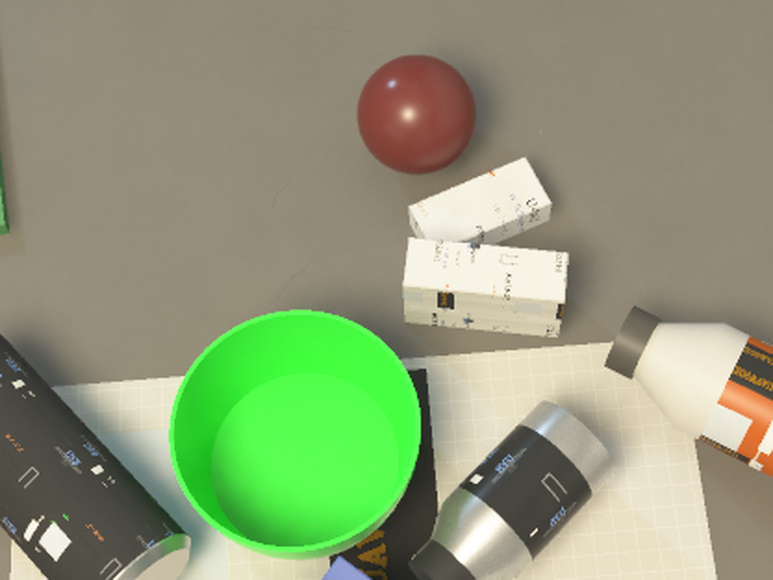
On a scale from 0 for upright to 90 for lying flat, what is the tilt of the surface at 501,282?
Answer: about 90 degrees
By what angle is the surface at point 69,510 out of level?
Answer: about 5 degrees
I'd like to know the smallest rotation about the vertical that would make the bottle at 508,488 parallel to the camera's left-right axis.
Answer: about 46 degrees
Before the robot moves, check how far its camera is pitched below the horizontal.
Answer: about 67 degrees
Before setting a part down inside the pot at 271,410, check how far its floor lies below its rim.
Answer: about 5.0 centimetres
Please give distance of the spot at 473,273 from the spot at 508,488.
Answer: about 9.7 centimetres
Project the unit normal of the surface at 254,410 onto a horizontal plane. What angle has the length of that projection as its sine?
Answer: about 0 degrees
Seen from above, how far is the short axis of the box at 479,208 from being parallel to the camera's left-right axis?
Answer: about 70 degrees
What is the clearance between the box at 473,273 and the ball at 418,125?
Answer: about 4.3 centimetres
